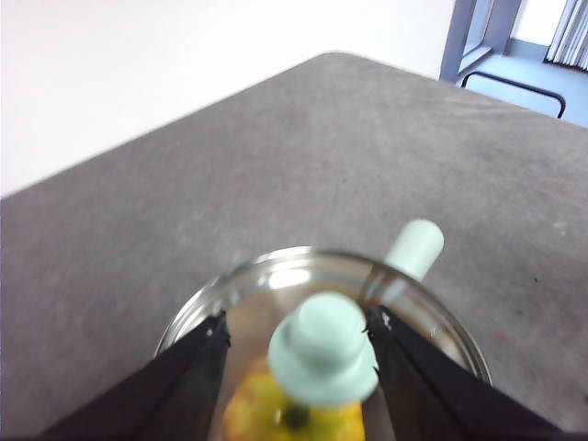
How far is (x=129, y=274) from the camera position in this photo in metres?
0.420

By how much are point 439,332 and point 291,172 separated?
0.367 metres

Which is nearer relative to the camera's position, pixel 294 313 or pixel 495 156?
pixel 294 313

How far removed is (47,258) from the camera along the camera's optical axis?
0.433 metres

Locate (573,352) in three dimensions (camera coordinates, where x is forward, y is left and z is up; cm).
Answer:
(37.0, -24.1, -11.6)

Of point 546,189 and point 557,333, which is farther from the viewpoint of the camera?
point 546,189

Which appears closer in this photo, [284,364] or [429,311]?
[284,364]

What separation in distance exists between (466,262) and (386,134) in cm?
25.7

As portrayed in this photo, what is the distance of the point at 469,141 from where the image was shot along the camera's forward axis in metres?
0.617

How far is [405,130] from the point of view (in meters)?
0.638

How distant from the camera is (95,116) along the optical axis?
54.7cm

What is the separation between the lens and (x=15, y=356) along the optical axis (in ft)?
1.157

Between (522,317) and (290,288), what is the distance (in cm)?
26.7

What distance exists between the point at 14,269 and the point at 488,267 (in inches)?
19.11

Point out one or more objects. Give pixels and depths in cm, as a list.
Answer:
- knob (321, 350): 16.4 cm
- lid (266, 285): 23.9 cm

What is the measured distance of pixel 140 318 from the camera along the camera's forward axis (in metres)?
0.384

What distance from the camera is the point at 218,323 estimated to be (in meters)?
0.109

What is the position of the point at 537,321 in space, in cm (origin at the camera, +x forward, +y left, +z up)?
(39.3, -22.2, -9.4)
